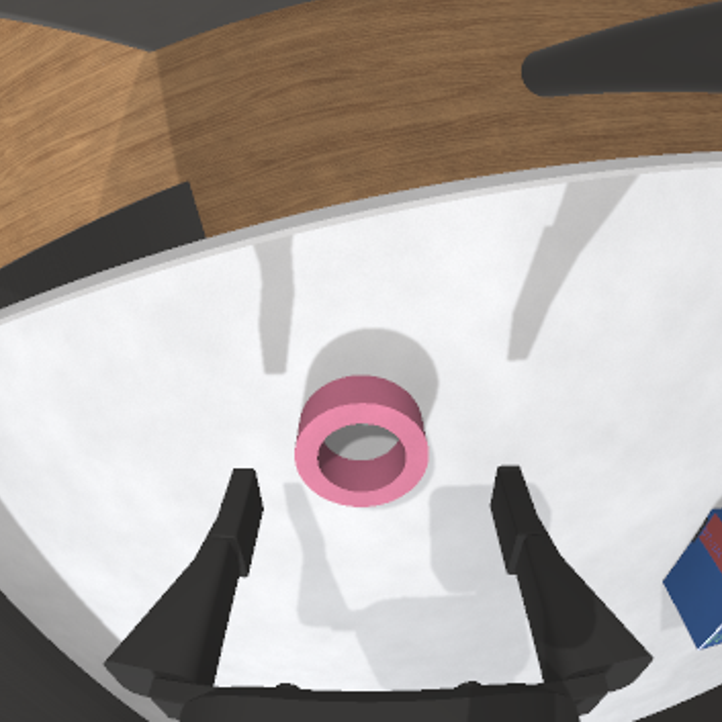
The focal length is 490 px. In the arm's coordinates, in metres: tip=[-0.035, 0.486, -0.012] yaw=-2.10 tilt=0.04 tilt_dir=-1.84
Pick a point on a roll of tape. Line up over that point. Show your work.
Roll of tape: at (361, 475)
Spot straight below the gripper: (372, 426)
Offset right in the image ≈ -0.005 m
Offset up in the image ≈ -0.017 m
Image right, in the arm's axes = (cos(yaw), sin(yaw)) = (cos(-2.10), sin(-2.10)) = (-0.505, -0.863)
Image up, in the arm's axes = (-sin(yaw), cos(yaw)) = (0.863, -0.505)
Move = offset right * image right + offset up * image up = -0.005 * (-0.505, -0.863) + (-0.017) * (0.863, -0.505) = (-0.012, 0.013) m
New position = tip + move = (-0.035, 0.486) + (-0.012, 0.013) = (-0.047, 0.499) m
Length of the move = sqrt((-0.012)^2 + 0.013^2) = 0.018 m
Lined up already (within 0.02 m)? 0.018 < 0.02, so yes
